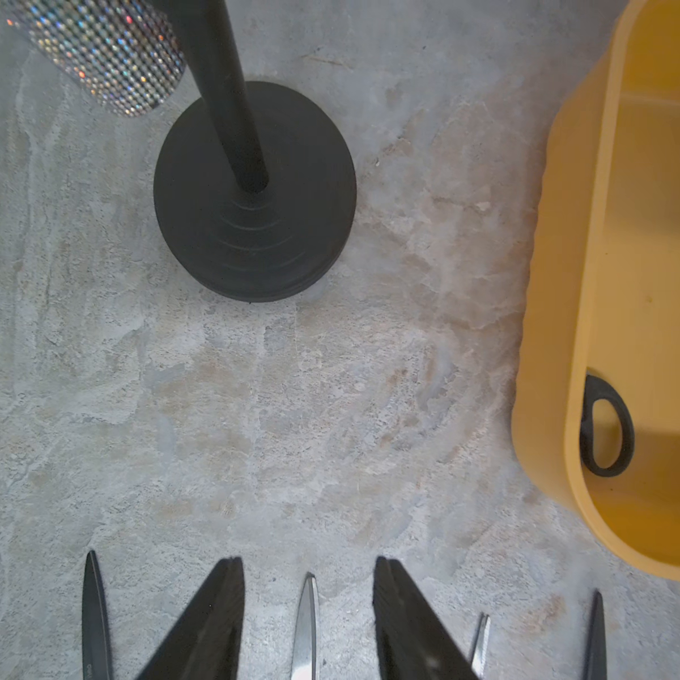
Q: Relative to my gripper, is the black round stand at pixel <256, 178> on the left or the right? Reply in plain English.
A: Hmm, left.
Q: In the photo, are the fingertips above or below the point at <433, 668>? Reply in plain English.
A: In the photo, the fingertips are above the point at <433, 668>.
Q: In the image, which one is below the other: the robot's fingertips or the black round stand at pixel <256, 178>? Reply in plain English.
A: In the image, the robot's fingertips are below the black round stand at pixel <256, 178>.
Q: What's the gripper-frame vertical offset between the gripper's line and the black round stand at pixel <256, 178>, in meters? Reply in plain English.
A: Should be 0.074 metres up.
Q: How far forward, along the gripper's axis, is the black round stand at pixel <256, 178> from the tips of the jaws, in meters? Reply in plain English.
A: That'd be 0.132 metres.
